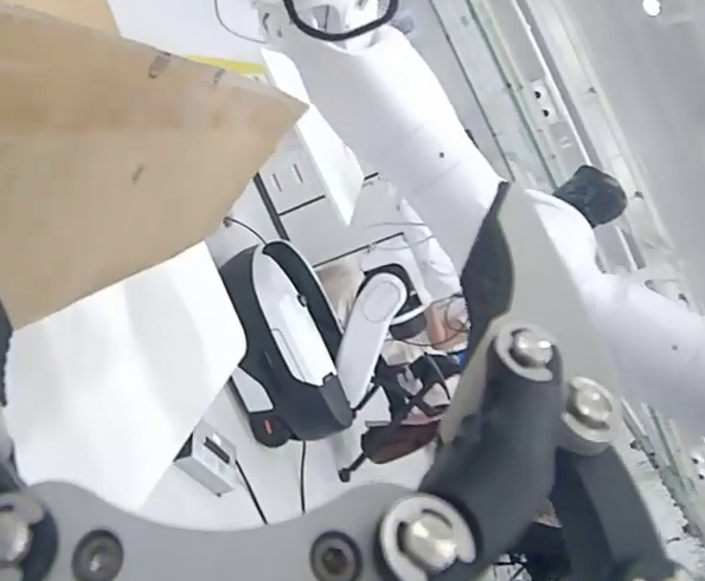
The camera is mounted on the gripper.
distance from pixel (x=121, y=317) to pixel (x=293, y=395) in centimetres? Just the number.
158
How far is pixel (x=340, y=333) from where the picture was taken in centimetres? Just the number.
238
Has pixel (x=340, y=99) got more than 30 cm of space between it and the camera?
yes
